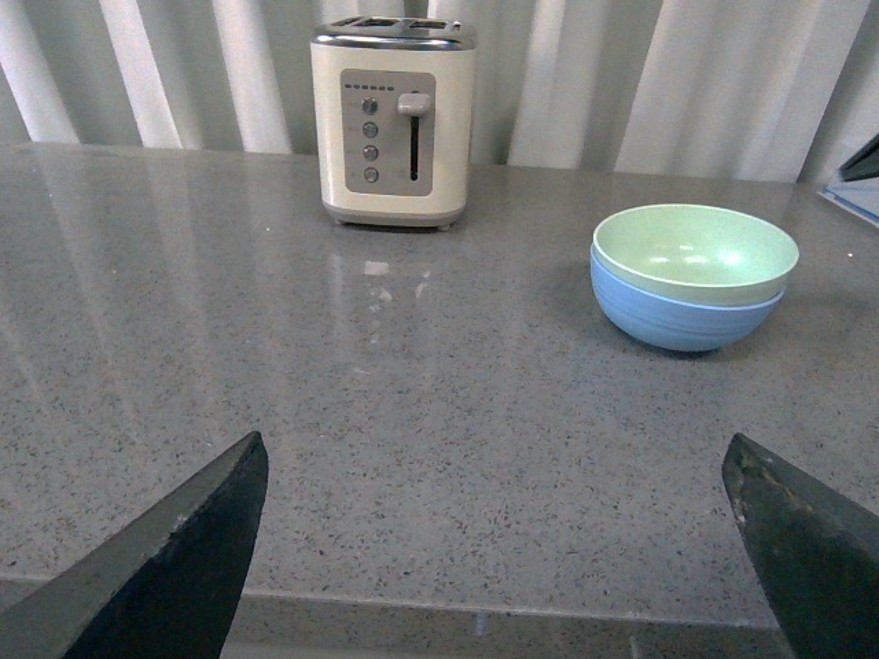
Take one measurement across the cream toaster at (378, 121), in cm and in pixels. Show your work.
Real size: about 14.2 cm
Opposite edges: (317, 118), (472, 126)
Size in the image = sqrt((472 - 317)^2 + (126 - 118)^2) = 155 px
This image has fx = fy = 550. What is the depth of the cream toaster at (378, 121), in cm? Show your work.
Depth = focal length * real size / size in the image = 550 * 14.2 / 155 = 50.4 cm
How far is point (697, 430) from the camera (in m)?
0.323
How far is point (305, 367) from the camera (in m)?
0.362
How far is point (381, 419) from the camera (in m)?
0.321
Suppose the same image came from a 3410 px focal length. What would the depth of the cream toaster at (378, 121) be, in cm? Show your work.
Depth = focal length * real size / size in the image = 3410 * 14.2 / 155 = 312.4 cm
